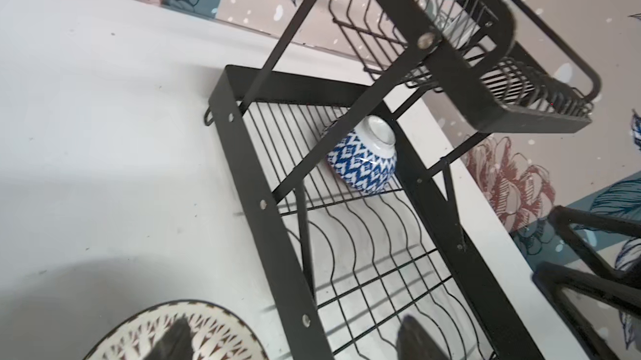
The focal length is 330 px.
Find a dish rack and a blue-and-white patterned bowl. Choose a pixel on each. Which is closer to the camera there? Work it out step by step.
Dish rack: pixel (364, 260), depth ~ 37.6 cm
Blue-and-white patterned bowl: pixel (361, 158), depth ~ 41.8 cm
Depths: 37.6 < 41.8
Answer: dish rack
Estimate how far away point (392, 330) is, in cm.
34.3
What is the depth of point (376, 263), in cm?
38.2
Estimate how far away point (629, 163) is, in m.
0.567
